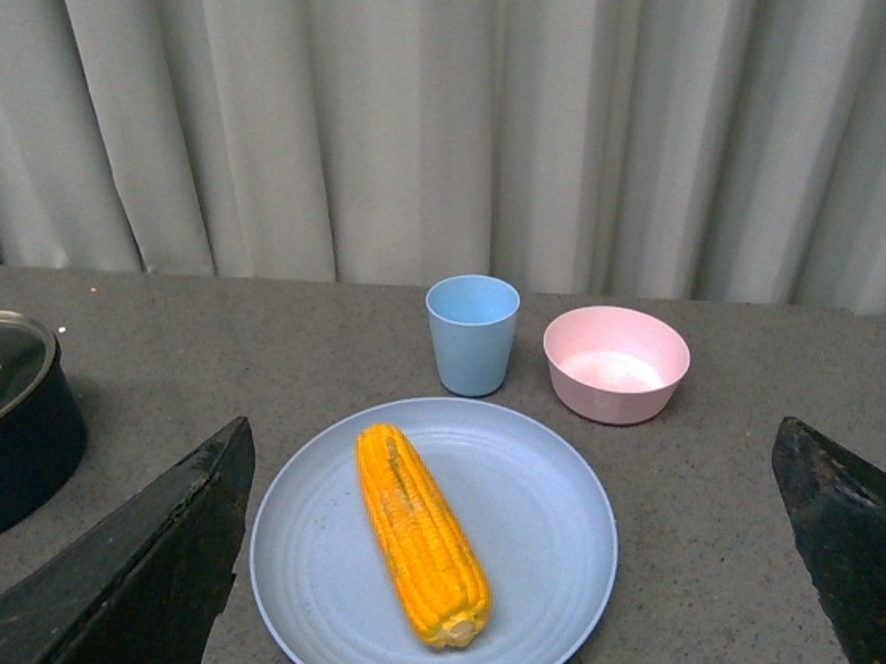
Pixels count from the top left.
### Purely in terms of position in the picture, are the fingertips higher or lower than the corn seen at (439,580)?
The fingertips are higher in the picture.

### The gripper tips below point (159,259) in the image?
Yes.

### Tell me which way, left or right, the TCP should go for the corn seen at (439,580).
Should be left.

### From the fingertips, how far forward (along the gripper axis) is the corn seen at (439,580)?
Something like 135 millimetres.

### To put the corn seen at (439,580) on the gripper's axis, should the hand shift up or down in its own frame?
Shift down.

